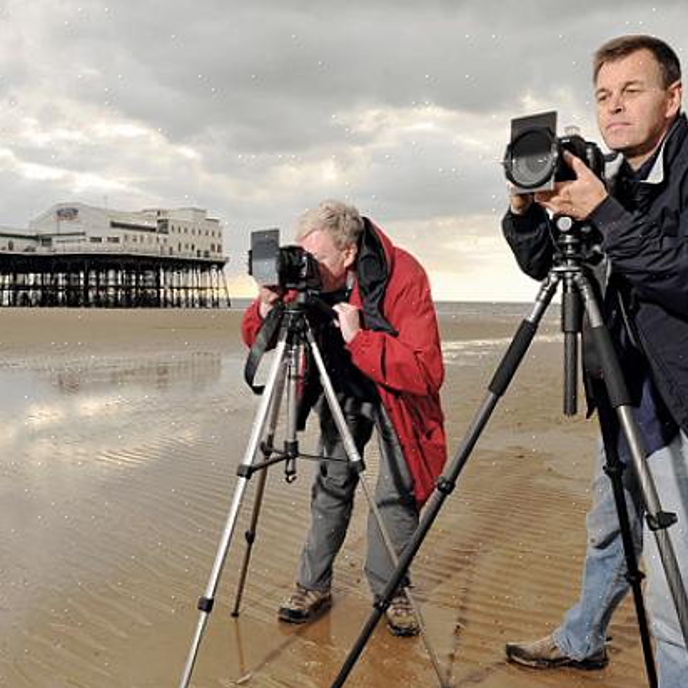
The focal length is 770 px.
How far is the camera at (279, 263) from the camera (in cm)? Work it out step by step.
Opposite edges: (248, 263), (317, 263)
Actual size: about 29.2 cm
Size in pixels = 317 - 248 = 69 px
Distance from the camera = focal length * actual size / size in pixels = 770 * 29.2 / 69 = 325.9 cm
